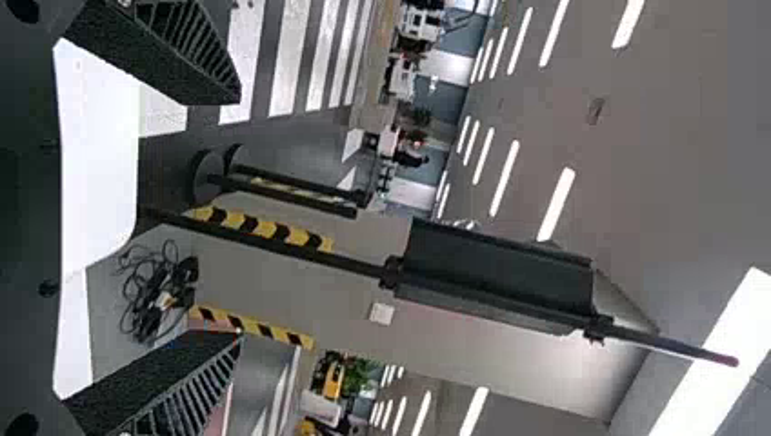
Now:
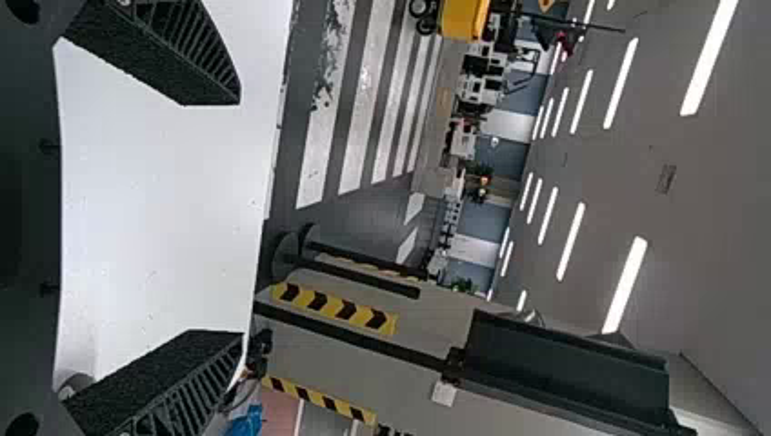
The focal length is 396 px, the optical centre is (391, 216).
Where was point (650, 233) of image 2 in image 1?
[577, 163]
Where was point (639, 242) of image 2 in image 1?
[567, 173]
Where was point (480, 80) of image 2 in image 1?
[421, 13]
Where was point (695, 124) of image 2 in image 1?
[626, 56]
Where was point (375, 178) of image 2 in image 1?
[310, 106]
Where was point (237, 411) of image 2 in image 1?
[161, 341]
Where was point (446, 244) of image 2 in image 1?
[384, 187]
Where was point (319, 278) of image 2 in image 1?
[249, 203]
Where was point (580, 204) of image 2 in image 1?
[515, 142]
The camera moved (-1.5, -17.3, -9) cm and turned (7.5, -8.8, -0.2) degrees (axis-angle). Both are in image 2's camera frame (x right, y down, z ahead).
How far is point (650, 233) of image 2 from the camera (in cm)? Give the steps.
Match in image 1: (577, 163)
Lens distortion: small
Corrected for the turn = (577, 163) rotated by (-7.5, 8.8, 0.2) degrees = (656, 214)
Parallax in y = 214 - 233 = -19 px
Pixels from centre = 214 - 216 = -2 px
Depth = (focal length · move down - pixels from centre · move ahead) / parallax = (396 · (-17.3) - (-2) · (-9)) / (-19) = (-6850.8 - 18) / (-19) = -6868.8 / (-19) = 361.5 cm
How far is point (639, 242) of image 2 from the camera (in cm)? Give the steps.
Match in image 1: (567, 173)
Lens distortion: small
Corrected for the turn = (567, 173) rotated by (-7.5, 8.8, 0.2) degrees = (645, 224)
Parallax in y = 224 - 242 = -18 px
Pixels from centre = 224 - 216 = 8 px
Depth = (focal length · move down - pixels from centre · move ahead) / parallax = (396 · (-17.3) - 8 · (-9)) / (-18) = (-6850.8 - (-72)) / (-18) = -6778.8 / (-18) = 376.6 cm
